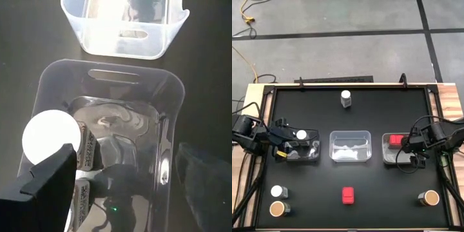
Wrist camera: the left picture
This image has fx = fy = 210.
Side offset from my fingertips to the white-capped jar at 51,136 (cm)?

5.3cm to the left

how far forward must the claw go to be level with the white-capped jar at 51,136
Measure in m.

around 0.050m

